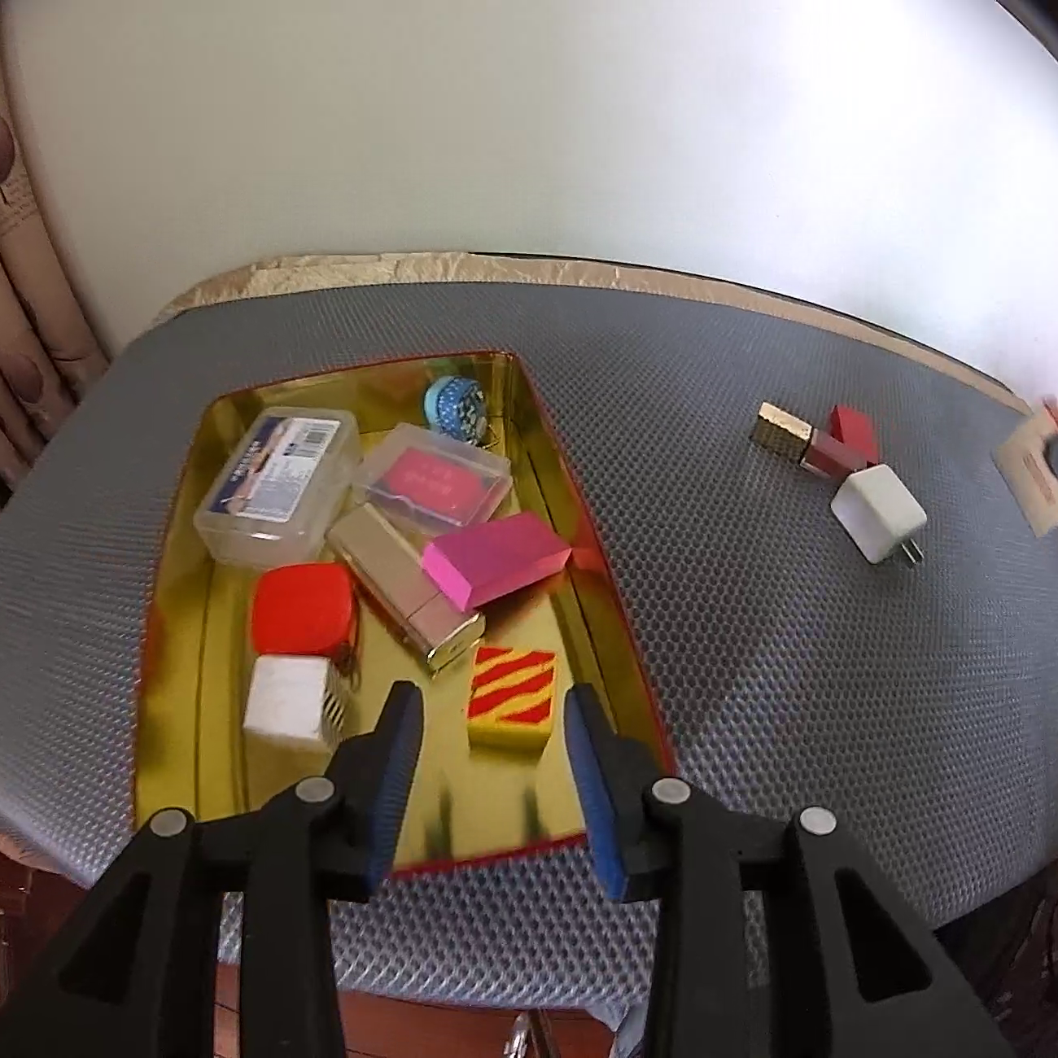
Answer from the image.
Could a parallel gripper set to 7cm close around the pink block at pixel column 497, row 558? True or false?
True.
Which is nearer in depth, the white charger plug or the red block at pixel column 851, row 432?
The white charger plug.
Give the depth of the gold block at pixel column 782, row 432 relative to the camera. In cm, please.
27cm.
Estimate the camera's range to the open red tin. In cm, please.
18cm.
